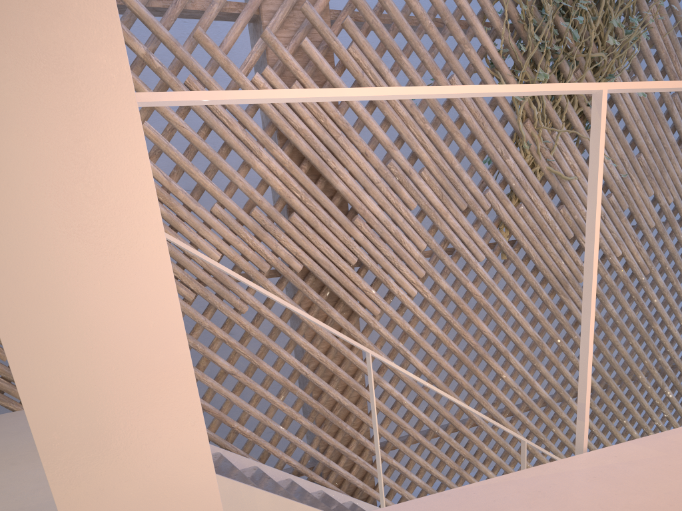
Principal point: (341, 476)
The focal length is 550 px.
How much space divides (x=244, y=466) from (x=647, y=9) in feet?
8.35

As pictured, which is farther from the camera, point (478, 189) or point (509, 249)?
point (509, 249)

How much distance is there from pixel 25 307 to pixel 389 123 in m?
1.97

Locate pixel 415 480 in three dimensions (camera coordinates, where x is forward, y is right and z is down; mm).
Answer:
(2445, 331, 20)

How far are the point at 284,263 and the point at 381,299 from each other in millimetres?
393

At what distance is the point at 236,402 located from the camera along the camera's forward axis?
197 centimetres

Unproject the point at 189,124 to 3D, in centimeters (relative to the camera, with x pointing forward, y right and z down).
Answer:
(300, -83, -192)

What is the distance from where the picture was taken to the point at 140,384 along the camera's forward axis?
0.50 m

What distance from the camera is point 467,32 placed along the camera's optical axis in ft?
6.69

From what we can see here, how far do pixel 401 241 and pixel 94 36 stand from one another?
5.96ft

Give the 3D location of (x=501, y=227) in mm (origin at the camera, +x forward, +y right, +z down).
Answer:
(2318, 678, -1049)

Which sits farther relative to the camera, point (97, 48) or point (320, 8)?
point (320, 8)

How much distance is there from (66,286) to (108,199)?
8 cm

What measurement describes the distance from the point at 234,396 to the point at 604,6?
2.16m

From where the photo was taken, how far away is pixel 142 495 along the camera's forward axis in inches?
21.1

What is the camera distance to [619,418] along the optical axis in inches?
117

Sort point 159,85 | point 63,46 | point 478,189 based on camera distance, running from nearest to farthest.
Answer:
point 63,46
point 159,85
point 478,189

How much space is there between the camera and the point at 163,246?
0.48m

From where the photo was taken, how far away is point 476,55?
2.01m

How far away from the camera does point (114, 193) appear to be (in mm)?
451

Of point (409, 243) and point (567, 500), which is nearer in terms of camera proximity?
point (567, 500)

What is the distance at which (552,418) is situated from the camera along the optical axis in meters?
2.84

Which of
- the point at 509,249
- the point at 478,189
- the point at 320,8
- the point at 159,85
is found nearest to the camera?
the point at 159,85
